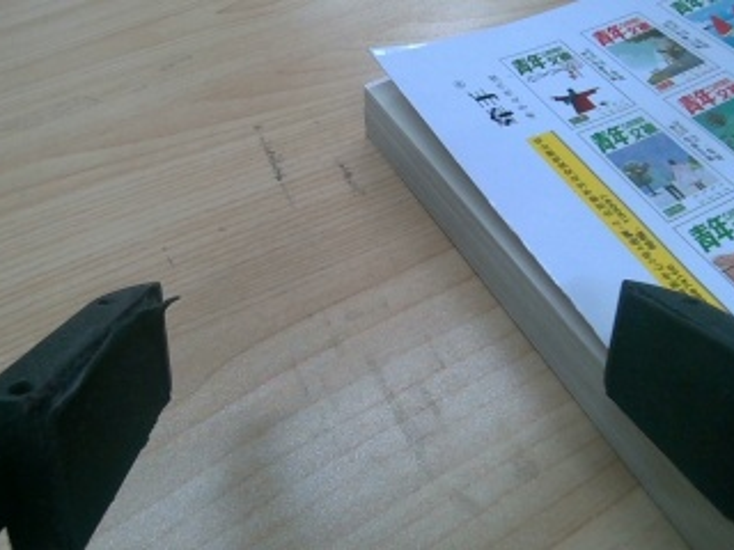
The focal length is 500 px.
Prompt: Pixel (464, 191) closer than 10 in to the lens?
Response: Yes.

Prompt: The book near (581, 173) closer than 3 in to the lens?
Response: No.

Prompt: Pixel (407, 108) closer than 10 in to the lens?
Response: Yes.

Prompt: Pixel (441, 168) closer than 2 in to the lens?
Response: No.

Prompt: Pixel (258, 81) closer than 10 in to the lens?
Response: Yes.

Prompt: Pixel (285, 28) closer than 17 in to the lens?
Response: Yes.

